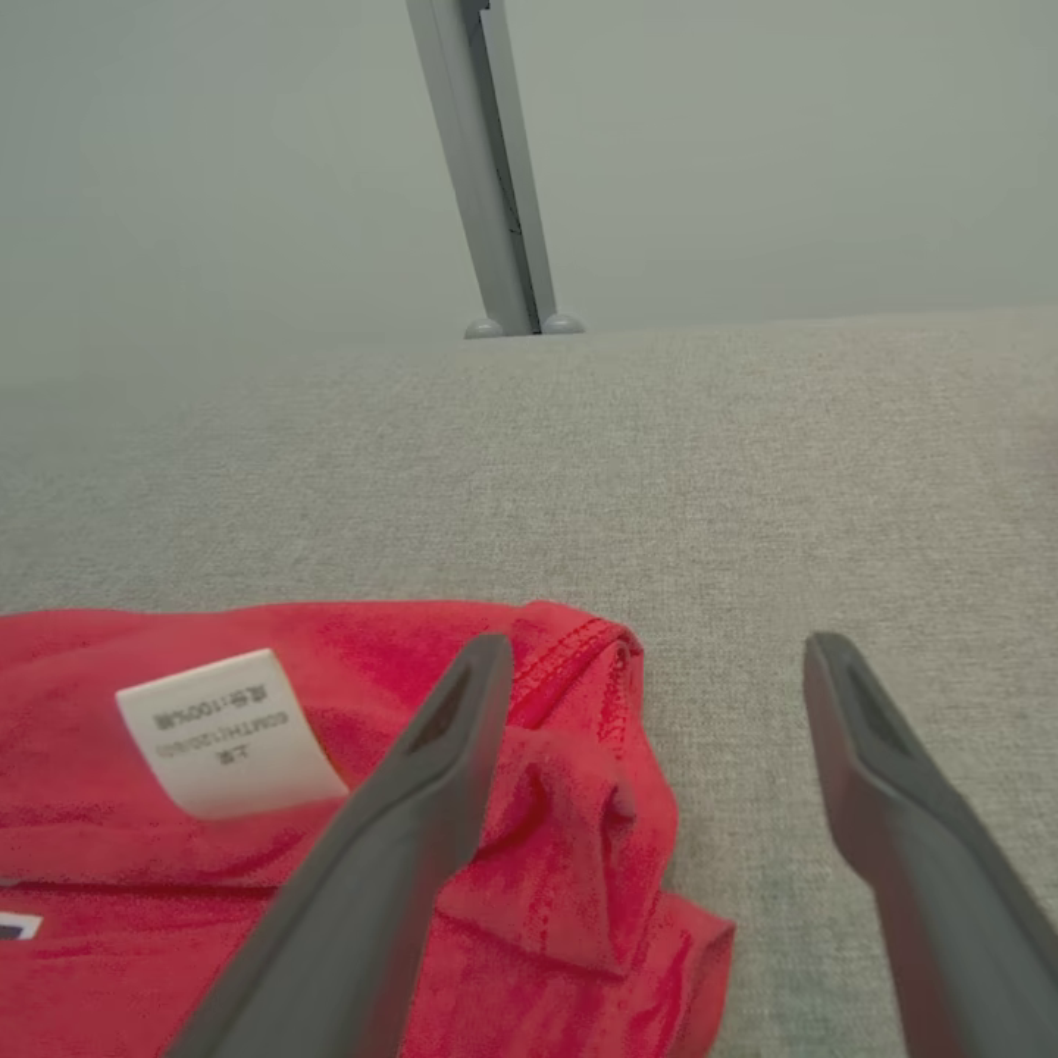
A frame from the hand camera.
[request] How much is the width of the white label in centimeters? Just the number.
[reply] 2.5
